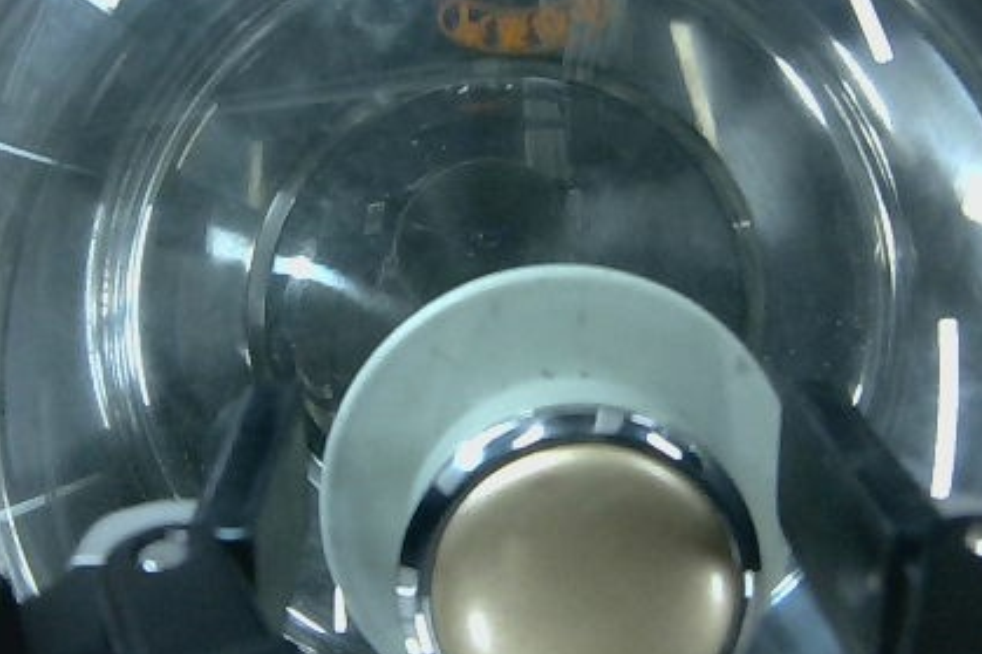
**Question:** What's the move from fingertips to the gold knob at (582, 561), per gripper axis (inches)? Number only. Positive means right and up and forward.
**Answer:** (+0.1, -0.1, -1.1)

